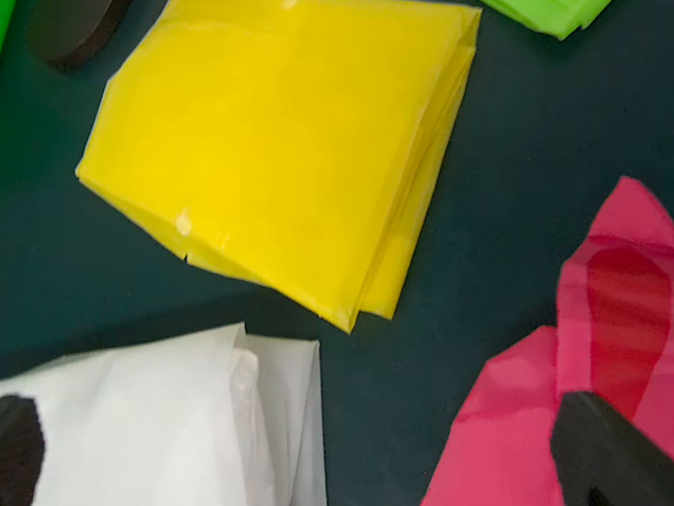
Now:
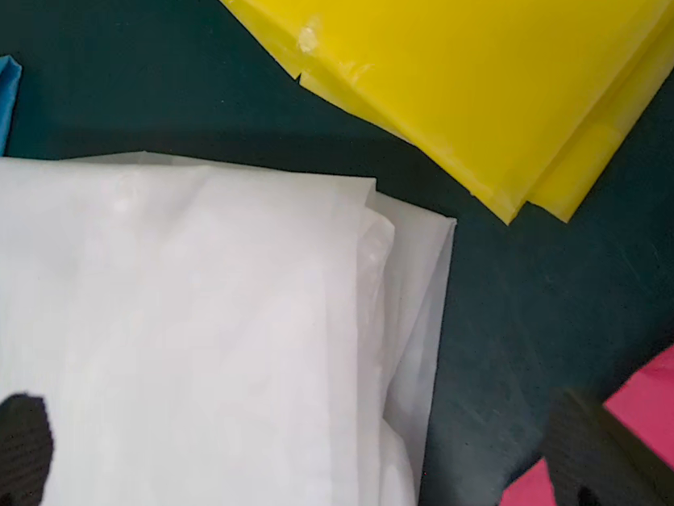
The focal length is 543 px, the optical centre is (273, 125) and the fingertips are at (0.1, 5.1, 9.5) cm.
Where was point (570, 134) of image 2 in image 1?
[375, 250]
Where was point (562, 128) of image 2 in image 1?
[368, 246]
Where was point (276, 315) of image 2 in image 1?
[176, 464]
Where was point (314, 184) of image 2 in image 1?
[196, 341]
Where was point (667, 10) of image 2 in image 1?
[414, 147]
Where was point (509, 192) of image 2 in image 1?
[342, 306]
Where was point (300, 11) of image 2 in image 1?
[176, 204]
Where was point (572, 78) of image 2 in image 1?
[366, 208]
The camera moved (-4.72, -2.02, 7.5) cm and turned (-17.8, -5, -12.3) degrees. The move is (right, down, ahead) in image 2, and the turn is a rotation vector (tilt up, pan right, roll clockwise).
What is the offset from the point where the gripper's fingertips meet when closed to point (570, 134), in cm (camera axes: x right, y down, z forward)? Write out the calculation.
Same point in image 1: (375, 250)
Lens distortion: small
With the camera's turn undone = (375, 250) rotated by (17.8, 5, 12.3) degrees = (410, 105)
Disparity in x = 410 - 570 = -160 px
Pixels from centre = 410 - 273 = 137 px
Depth = (focal length * move right - pixels from centre * move ahead) / disparity = (543 * (-4.72) - 137 * 7.5) / (-160) = (-2562.96 - 1027.5) / (-160) = -3590.46 / (-160) = 22.4 cm
Right of the camera = (x - centre x) * depth / focal length = (570 - 273) * 22.4 / 543 = 12.3 cm
Down from the camera = (y - centre y) * depth / focal length = (134 - 125) * 22.4 / 543 = 0.4 cm
From the fingertips = (right, down, depth) - fingertips = (12.3, 0.4, 22.4) - (0.1, 5.1, 9.5) = (12.2, -4.7, 12.9) cm
Between the fingers? no
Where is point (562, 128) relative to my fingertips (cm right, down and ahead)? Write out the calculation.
Same point in image 1: (368, 246)
Lens distortion: small
With the camera's turn undone = (368, 246) rotated by (17.8, 5, 12.3) degrees = (405, 99)
Disparity in x = 405 - 562 = -157 px
Pixels from centre = 405 - 273 = 132 px
Depth = (focal length * move right - pixels from centre * move ahead) / disparity = (543 * (-4.72) - 132 * 7.5) / (-157) = (-2562.96 - 990) / (-157) = -3552.96 / (-157) = 22.6 cm
Right of the camera = (x - centre x) * depth / focal length = (562 - 273) * 22.6 / 543 = 12.0 cm
Down from the camera = (y - centre y) * depth / focal length = (128 - 125) * 22.6 / 543 = 0.1 cm
From the fingertips = (right, down, depth) - fingertips = (12.0, 0.1, 22.6) - (0.1, 5.1, 9.5) = (11.9, -5.0, 13.1) cm
Between the fingers? no
